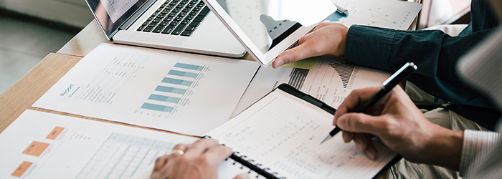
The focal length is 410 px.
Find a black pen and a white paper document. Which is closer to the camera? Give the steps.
Black pen: at (381, 92), depth ≈ 42.6 cm
White paper document: at (151, 89), depth ≈ 56.1 cm
Depths: 42.6 < 56.1
Answer: black pen
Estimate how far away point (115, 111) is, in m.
0.526
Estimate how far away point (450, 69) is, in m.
0.520
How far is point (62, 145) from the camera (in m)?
0.480
